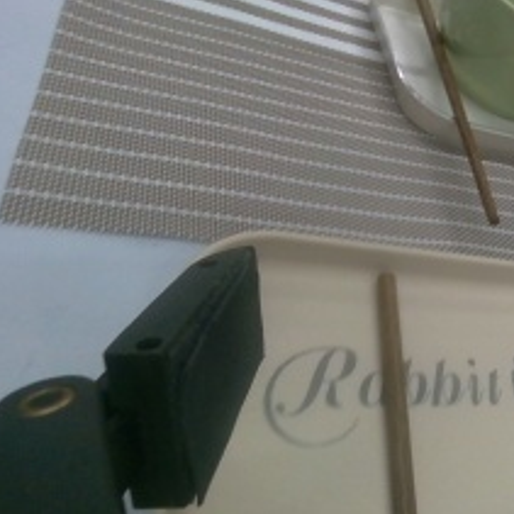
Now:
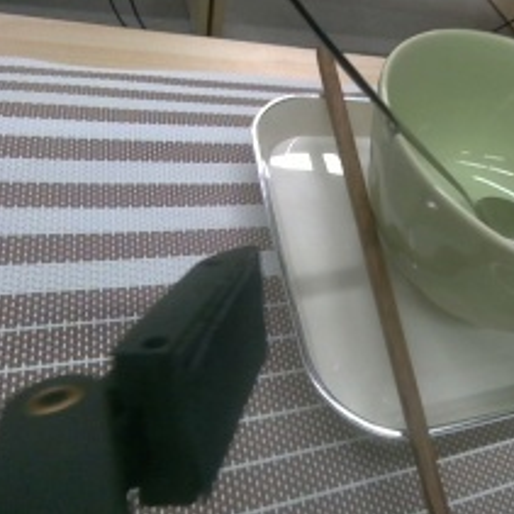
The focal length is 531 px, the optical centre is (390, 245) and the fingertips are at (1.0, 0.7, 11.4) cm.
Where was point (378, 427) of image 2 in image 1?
[439, 112]
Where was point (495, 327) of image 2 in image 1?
out of view
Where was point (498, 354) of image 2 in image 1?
out of view
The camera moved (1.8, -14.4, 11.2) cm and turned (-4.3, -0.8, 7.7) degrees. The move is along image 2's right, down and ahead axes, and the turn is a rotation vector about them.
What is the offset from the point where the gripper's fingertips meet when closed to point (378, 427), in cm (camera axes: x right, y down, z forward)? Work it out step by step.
Match in image 1: (439, 112)
Lens distortion: small
With the camera's turn undone = (439, 112) rotated by (4.3, 0.8, -7.7) degrees = (426, 63)
Parallax in y = 63 - 427 = -364 px
Pixels from centre = 63 - 245 = -182 px
Depth = (focal length · move down - pixels from centre · move ahead) / parallax = (531 · (-14.4) - (-182) · 11.2) / (-364) = (-7646.4 - (-2038.4)) / (-364) = -5608 / (-364) = 15.4 cm
Right of the camera = (x - centre x) · depth / focal length = (378 - 390) · 15.4 / 531 = -0.3 cm
Down from the camera = (y - centre y) · depth / focal length = (427 - 245) · 15.4 / 531 = 5.3 cm
Offset = (right, down, depth) - fingertips = (-0.3, 5.3, 15.4) - (1.0, 0.7, 11.4) = (-1.3, 4.6, 4.0) cm
Would the fingertips close on that exact spot? no
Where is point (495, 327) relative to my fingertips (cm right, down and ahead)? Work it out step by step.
Match in image 1: out of view, so can't triangulate
Estimated depth ≈ 18.3 cm
Right of the camera = (x - centre x) · depth / focal length = (495 - 390) · 18.3 / 531 = 3.6 cm
Down from the camera = (y - centre y) · depth / focal length = (327 - 245) · 18.3 / 531 = 2.8 cm
Offset = (right, down, depth) - fingertips = (3.6, 2.8, 18.3) - (1.0, 0.7, 11.4) = (2.6, 2.1, 6.9) cm
Would the fingertips close on that exact spot? no
